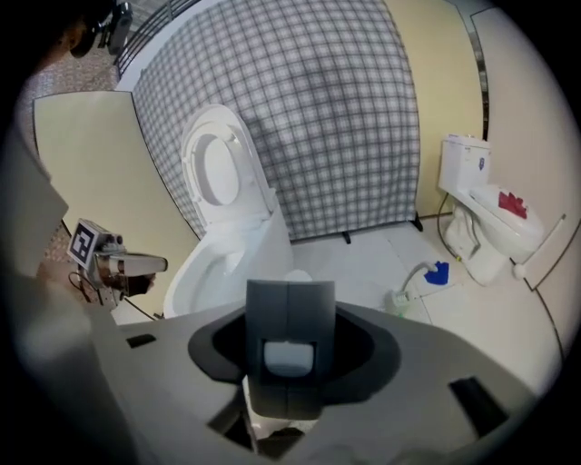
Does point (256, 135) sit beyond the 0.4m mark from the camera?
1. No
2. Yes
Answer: 2
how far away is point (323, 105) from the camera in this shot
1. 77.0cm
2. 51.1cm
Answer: 2
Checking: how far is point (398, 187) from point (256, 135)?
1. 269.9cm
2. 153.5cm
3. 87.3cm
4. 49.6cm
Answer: 3
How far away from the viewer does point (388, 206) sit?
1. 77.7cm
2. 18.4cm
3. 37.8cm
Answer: 1
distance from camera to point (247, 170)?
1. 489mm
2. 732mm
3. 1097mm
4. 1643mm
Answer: 1
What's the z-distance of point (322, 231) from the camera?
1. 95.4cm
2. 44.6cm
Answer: 1
